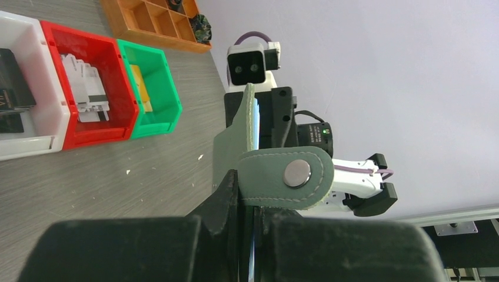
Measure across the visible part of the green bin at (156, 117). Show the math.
Real size ~ 18.4 cm
Edge pixels: (145, 46), (158, 134)
Size in the image = sqrt((158 - 145)**2 + (134 - 46)**2) = 89 px
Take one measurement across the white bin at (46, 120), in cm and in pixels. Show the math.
Real size ~ 18.6 cm
Edge pixels: (35, 19), (35, 154)
Size in the image = 154 - 19 = 135 px
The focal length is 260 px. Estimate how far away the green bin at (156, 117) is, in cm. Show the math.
Depth = focal length * real size / size in the image = 260 * 18.4 / 89 = 53.8 cm
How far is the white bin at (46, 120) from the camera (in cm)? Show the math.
Depth = focal length * real size / size in the image = 260 * 18.6 / 135 = 35.8 cm
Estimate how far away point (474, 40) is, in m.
0.675
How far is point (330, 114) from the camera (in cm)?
84.9
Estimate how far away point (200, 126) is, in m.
0.745
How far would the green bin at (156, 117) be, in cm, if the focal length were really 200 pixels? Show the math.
Depth = focal length * real size / size in the image = 200 * 18.4 / 89 = 41.3 cm
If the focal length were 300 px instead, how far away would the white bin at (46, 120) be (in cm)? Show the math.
Depth = focal length * real size / size in the image = 300 * 18.6 / 135 = 41.3 cm
